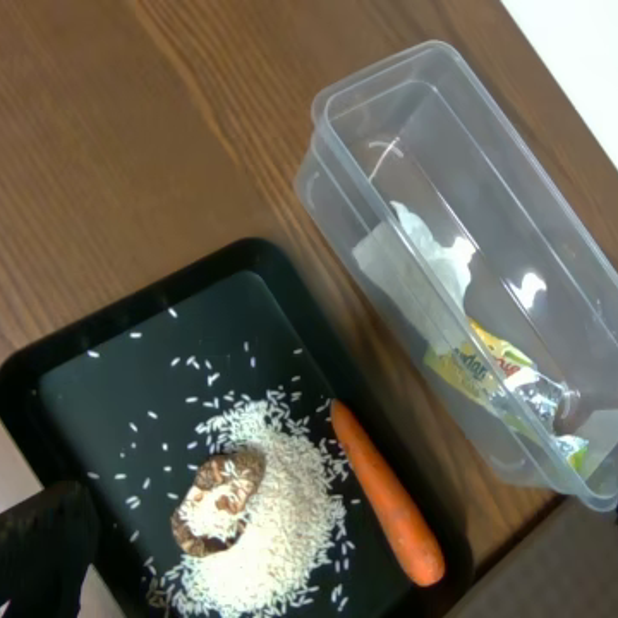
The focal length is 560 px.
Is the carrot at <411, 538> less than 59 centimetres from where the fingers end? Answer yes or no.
Yes.

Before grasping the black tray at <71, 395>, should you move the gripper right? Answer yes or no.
No.

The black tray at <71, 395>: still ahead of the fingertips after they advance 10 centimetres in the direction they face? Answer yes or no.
Yes.

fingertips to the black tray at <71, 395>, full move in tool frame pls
17.6 centimetres left / 12.5 centimetres down / 21.1 centimetres forward.

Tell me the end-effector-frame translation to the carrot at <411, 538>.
3.4 centimetres right / 22.5 centimetres down / 19.3 centimetres forward.

